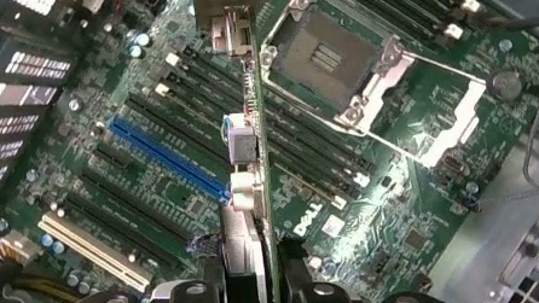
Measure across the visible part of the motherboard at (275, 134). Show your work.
Physical size ≈ 28.9 cm
Edge pixels: (92, 32), (453, 235)
Apparent size = √((453 − 92)² + (235 − 32)²) = 414 px
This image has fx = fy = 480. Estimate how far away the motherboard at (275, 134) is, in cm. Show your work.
Depth = focal length × physical size / apparent size = 480 × 28.9 / 414 = 33.5 cm
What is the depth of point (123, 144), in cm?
33.2
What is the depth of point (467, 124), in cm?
27.4
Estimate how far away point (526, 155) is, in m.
0.31
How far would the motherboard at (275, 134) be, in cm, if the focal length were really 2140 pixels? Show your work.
Depth = focal length × physical size / apparent size = 2140 × 28.9 / 414 = 149.4 cm
